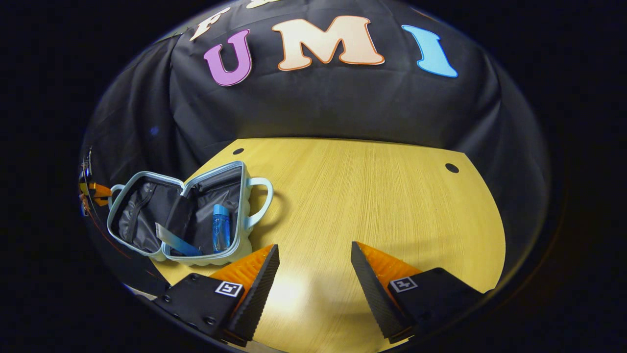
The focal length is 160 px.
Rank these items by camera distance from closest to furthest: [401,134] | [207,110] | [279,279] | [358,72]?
[279,279] → [358,72] → [401,134] → [207,110]

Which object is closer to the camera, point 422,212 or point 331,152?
point 422,212

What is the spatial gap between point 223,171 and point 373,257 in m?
0.464

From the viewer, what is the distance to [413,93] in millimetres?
376

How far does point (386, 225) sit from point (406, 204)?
0.282ft

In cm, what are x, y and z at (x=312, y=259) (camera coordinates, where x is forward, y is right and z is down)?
(26.2, 0.0, 16.3)

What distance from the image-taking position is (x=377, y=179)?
1.325ft

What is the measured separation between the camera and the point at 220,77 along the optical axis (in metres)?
0.482

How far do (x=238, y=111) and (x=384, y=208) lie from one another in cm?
74.9

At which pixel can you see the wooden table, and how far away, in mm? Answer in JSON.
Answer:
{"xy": [372, 196], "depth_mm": 361}

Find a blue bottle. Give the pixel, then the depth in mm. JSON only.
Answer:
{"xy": [220, 227], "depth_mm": 290}

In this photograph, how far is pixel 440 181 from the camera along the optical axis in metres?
0.349

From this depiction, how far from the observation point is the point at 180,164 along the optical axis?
2.660 ft

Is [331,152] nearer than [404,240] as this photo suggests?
No

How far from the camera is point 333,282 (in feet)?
0.714

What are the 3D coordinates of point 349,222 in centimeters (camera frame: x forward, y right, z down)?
(31.4, 7.8, 9.7)

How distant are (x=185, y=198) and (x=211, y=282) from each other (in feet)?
1.382

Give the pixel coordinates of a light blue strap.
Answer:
(175, 241)

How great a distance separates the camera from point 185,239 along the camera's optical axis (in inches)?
10.70

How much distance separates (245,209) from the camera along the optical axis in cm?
32.2

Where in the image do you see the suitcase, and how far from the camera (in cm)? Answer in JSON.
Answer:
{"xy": [183, 215], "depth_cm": 30.6}
